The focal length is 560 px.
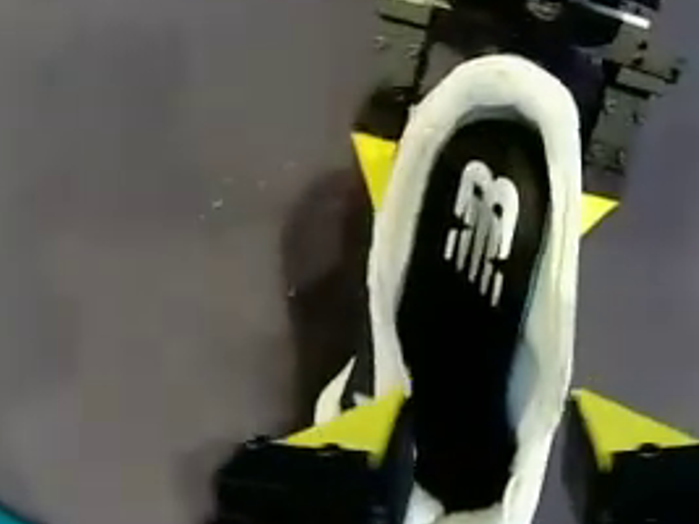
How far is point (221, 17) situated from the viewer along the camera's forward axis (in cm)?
28.6

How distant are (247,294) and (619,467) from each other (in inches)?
9.25

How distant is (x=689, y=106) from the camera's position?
256 mm

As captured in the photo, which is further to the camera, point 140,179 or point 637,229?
point 140,179

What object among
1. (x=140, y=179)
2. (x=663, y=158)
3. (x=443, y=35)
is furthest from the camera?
(x=140, y=179)

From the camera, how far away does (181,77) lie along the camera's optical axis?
290 mm

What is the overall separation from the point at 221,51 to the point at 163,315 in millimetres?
147

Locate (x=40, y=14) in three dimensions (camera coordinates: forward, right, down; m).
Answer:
(0.302, -0.217, -0.148)

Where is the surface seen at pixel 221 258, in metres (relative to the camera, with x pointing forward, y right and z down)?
(0.292, -0.069, -0.001)

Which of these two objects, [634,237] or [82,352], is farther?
[82,352]

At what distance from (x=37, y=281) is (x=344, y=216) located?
20.1 centimetres

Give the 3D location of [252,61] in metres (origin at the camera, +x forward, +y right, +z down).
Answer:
(0.285, -0.056, -0.105)

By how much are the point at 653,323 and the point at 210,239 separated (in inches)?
9.51

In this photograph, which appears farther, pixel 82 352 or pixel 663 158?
pixel 82 352

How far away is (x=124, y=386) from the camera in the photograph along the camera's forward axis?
0.304 meters

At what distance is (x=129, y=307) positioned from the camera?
30.1 centimetres

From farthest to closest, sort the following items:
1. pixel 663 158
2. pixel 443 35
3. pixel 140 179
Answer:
pixel 140 179, pixel 663 158, pixel 443 35

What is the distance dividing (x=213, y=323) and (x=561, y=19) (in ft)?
0.743

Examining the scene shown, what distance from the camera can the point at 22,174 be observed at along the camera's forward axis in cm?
30.7

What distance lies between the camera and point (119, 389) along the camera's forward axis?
30.4 cm

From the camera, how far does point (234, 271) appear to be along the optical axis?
0.291 m

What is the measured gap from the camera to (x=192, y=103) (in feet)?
0.951

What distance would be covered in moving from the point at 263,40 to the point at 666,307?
0.264 metres
